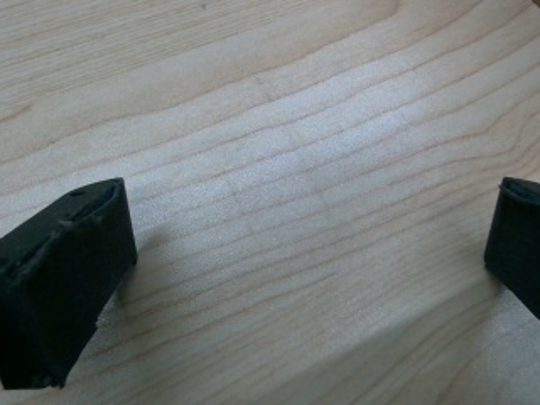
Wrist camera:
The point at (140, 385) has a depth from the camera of 8.4 cm.
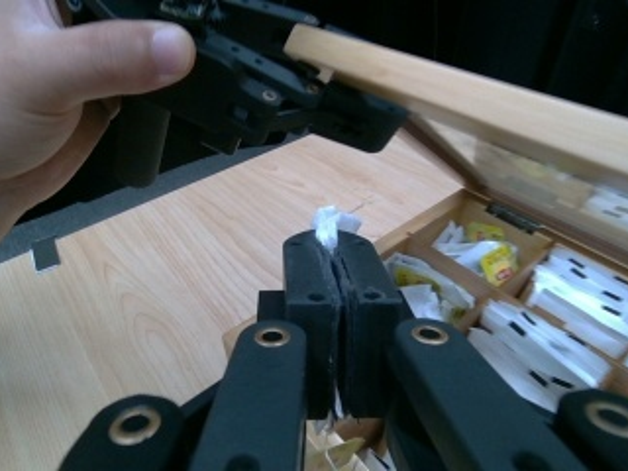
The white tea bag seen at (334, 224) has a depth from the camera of 11.6 cm.
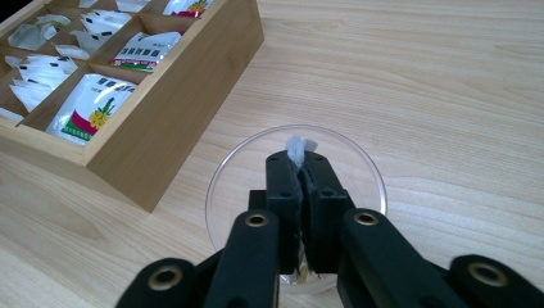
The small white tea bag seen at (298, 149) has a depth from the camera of 11.2 cm.
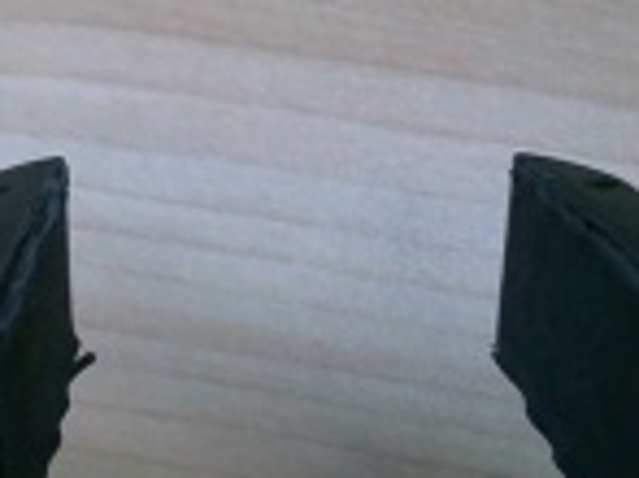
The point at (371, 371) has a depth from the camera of 13.8 cm.
